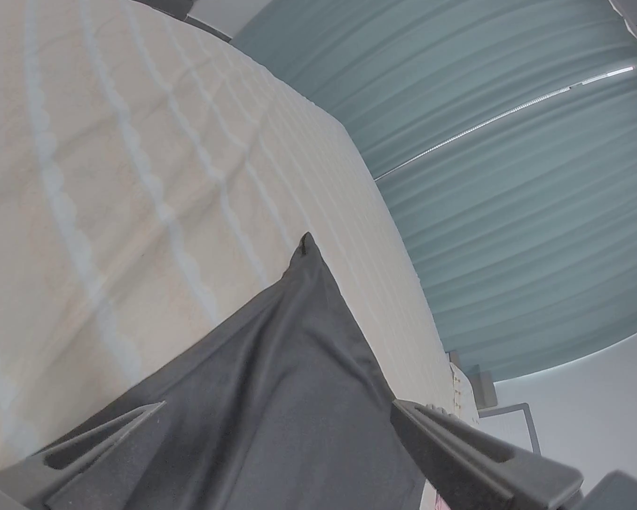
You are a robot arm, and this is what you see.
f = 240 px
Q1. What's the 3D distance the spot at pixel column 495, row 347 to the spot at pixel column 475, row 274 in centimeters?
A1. 59cm

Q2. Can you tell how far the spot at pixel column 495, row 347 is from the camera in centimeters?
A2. 149cm

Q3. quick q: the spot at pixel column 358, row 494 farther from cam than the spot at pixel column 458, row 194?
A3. no

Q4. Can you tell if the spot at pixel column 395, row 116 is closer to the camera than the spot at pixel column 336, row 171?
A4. no

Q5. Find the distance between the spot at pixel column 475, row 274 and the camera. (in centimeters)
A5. 144cm

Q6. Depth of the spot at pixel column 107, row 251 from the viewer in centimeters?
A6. 12cm

